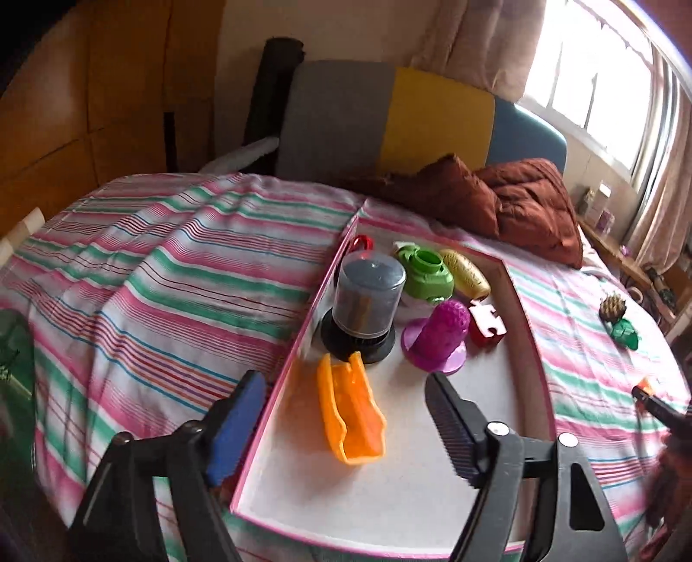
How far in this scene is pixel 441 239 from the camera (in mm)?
288

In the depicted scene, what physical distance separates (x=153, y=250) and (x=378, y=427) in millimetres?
285

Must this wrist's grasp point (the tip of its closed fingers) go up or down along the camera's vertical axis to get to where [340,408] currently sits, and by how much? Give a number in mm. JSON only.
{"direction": "down", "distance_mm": 26}

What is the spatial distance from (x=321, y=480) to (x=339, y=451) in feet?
0.075

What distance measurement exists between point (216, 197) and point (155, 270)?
0.187 m

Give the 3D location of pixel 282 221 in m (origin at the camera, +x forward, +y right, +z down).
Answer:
(0.331, -0.080, -0.107)

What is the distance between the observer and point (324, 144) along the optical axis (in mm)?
828

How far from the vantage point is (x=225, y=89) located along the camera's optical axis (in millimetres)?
903

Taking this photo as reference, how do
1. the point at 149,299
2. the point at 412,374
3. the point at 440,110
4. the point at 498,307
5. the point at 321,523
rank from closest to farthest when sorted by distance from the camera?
the point at 321,523, the point at 412,374, the point at 149,299, the point at 498,307, the point at 440,110

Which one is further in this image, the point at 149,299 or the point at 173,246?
the point at 173,246

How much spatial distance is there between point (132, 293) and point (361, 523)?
0.881 ft

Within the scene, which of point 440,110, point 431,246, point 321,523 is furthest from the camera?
point 440,110

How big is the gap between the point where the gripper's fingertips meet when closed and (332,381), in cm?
2.3

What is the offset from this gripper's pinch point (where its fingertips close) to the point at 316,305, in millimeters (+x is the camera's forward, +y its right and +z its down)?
(61, -19, -33)

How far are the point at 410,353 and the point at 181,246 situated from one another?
0.901ft

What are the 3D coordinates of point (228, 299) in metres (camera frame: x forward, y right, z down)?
(0.222, -0.103, -0.003)

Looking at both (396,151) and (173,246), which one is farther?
(396,151)

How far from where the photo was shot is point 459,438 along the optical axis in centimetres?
7.0

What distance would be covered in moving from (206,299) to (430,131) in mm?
892

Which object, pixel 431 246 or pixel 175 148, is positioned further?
pixel 175 148

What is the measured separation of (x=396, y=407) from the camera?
16.6cm

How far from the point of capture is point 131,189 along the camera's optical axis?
0.406m

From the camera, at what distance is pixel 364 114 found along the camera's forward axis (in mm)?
751

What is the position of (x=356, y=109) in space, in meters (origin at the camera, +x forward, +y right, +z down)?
(0.745, 0.045, -0.672)

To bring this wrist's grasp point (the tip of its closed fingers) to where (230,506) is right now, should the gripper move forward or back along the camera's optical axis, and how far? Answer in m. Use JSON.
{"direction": "back", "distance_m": 0.045}

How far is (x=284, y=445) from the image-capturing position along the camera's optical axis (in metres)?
0.138

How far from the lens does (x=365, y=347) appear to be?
0.183 metres
